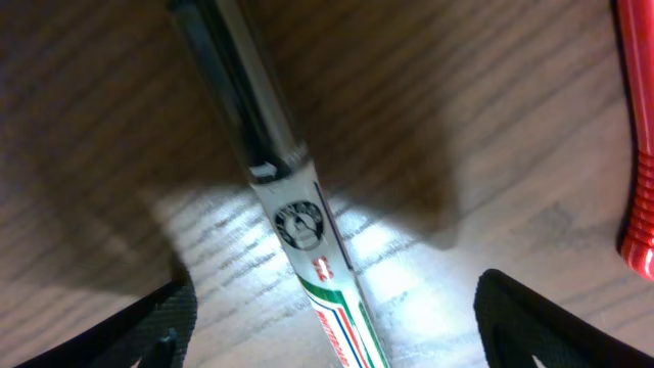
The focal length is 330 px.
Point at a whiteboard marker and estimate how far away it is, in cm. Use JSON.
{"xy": [209, 20], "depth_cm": 5.8}
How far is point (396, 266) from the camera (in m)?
0.105
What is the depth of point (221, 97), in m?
0.064
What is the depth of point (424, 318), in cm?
11.7
